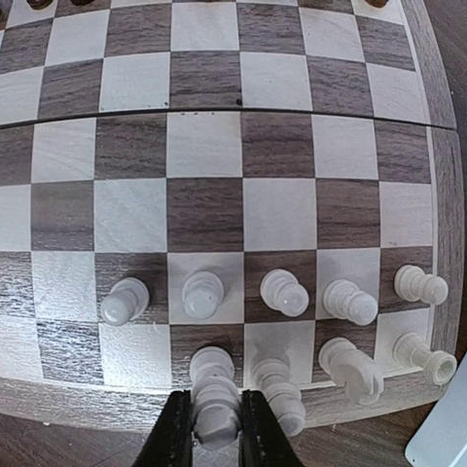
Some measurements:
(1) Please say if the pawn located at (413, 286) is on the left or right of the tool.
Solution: Right.
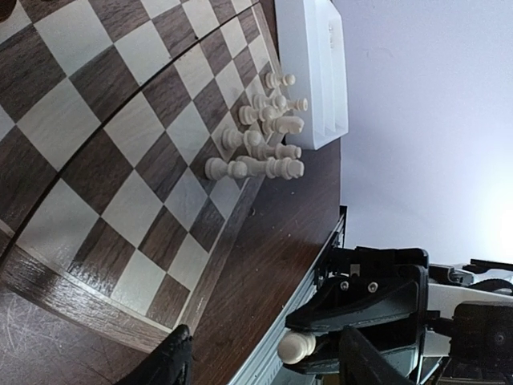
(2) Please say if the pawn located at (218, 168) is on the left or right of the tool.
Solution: Left.
